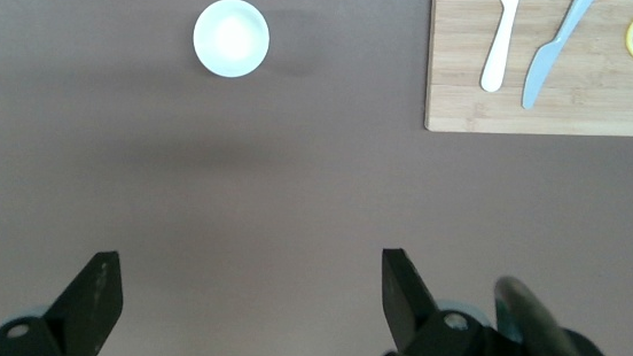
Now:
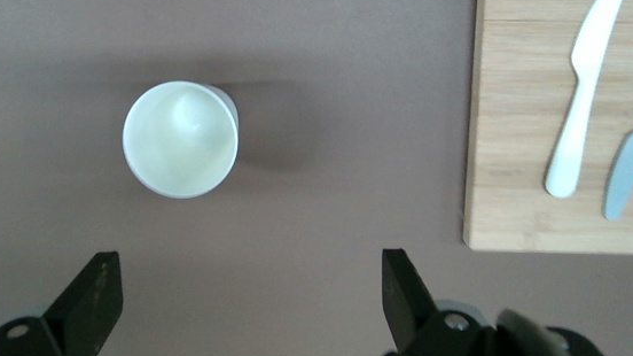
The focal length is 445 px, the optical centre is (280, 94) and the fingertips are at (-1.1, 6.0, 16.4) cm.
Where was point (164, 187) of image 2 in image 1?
[217, 71]
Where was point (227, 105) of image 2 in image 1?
[261, 17]
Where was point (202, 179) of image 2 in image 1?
[241, 66]
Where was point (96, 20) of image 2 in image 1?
out of view
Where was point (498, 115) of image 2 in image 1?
[448, 33]
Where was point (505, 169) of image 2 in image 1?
[453, 72]
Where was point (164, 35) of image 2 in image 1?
out of view
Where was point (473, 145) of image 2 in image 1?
[431, 55]
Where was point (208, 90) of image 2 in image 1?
[249, 5]
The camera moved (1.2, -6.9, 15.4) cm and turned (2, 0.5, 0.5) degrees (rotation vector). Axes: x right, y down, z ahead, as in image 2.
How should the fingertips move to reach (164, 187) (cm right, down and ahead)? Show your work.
In image 1: (217, 71)
Lens distortion: small
Without the rotation = (217, 71) rotated by (-2, -0.5, -0.5) degrees = (213, 87)
Parallax in y = 87 − 187 = -100 px
Pixels from centre = 87 − 94 = -7 px
Depth = (focal length × move down − pixels from centre × move ahead) ÷ parallax = (445 × (-6.9) − (-7) × 15.4) ÷ (-100) = (-3070.5 − (-107.8)) ÷ (-100) = -2962.7 ÷ (-100) = 29.6 cm
Right of the camera = (x − centre x) × depth ÷ focal length = (164 − 280) × 29.6 ÷ 445 = -7.7 cm
Down from the camera = (y − centre y) × depth ÷ focal length = (187 − 94) × 29.6 ÷ 445 = 6.2 cm
Offset = (right, down, depth) − fingertips = (-7.7, 6.2, 29.6) − (-1.1, 6.0, 16.4) = (-6.6, 0.2, 13.2) cm
Would the fingertips close on that exact spot? no
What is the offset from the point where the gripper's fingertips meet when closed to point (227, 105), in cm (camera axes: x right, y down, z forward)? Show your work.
In image 1: (261, 17)
Lens distortion: small
Without the rotation = (261, 17) rotated by (-2, -0.5, -0.5) degrees = (257, 33)
Parallax in y = 33 − 105 = -72 px
Pixels from centre = 33 − 94 = -61 px
Depth = (focal length × move down − pixels from centre × move ahead) ÷ parallax = (445 × (-6.9) − (-61) × 15.4) ÷ (-72) = (-3070.5 − (-939.4)) ÷ (-72) = -2131.1 ÷ (-72) = 29.6 cm
Right of the camera = (x − centre x) × depth ÷ focal length = (227 − 280) × 29.6 ÷ 445 = -3.5 cm
Down from the camera = (y − centre y) × depth ÷ focal length = (105 − 94) × 29.6 ÷ 445 = 0.7 cm
Offset = (right, down, depth) − fingertips = (-3.5, 0.7, 29.6) − (-1.1, 6.0, 16.4) = (-2.4, -5.3, 13.2) cm
Would the fingertips close on that exact spot? no
